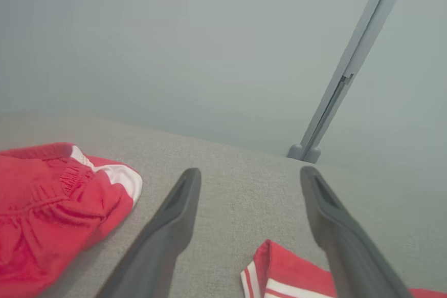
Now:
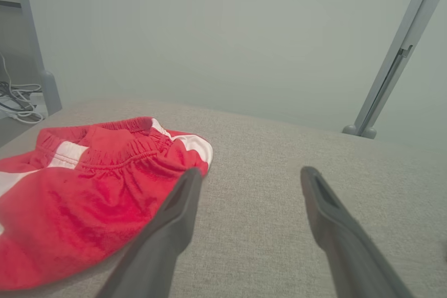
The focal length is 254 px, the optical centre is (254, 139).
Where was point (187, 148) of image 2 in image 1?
[112, 181]
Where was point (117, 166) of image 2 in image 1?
[15, 213]
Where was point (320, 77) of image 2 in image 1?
[269, 97]
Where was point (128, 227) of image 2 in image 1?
[21, 290]
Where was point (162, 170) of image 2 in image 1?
[69, 219]
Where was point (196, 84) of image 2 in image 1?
[141, 96]
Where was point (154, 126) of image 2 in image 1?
[73, 156]
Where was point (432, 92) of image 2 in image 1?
[371, 117]
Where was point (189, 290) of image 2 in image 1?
out of view
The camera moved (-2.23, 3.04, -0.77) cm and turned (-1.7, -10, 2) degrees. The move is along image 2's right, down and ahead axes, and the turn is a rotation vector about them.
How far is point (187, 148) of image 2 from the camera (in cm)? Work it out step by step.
Match in image 1: (112, 181)
Lens distortion: small
Without the rotation = (112, 181) rotated by (1.7, 10, -2) degrees = (167, 174)
Parallax in y = 174 - 148 = 26 px
Pixels from centre = 174 - 139 = 35 px
Depth = (focal length × move down - pixels from centre × move ahead) / parallax = (254 × 3.04 - 35 × (-0.77)) / 26 = (772.16 - (-26.95)) / 26 = 799.11 / 26 = 30.7 cm
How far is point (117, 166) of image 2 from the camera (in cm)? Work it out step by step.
Match in image 1: (15, 213)
Lens distortion: too large to triangulate
Depth ≈ 21.6 cm
